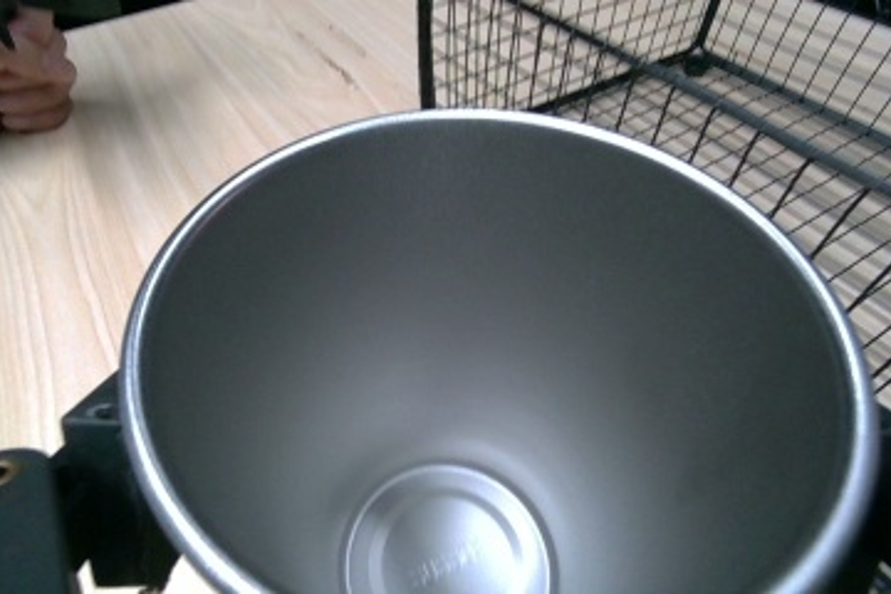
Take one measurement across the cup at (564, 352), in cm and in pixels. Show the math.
Physical size ~ 8.2 cm
Edges: (124, 352), (860, 352)
Size in the image = 860 - 124 = 736 px
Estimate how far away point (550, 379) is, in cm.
10.1
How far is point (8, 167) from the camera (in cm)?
30.6
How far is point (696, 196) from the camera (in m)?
0.073
